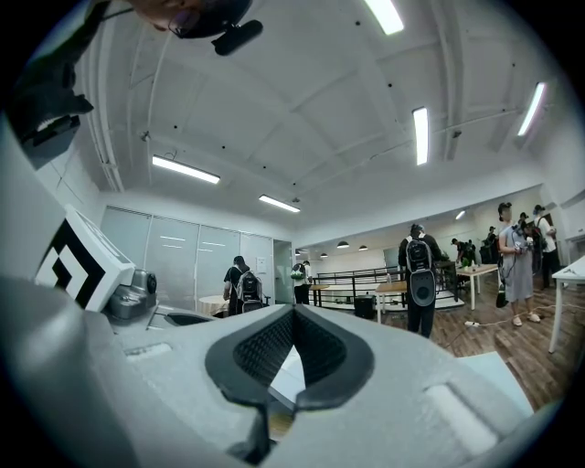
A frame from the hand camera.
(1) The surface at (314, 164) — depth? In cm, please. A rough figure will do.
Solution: 298 cm
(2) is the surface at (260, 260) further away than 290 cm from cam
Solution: Yes
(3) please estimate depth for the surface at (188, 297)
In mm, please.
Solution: 2274 mm
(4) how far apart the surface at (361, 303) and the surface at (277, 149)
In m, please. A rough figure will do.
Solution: 3.78 m
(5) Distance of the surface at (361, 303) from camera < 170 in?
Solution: Yes
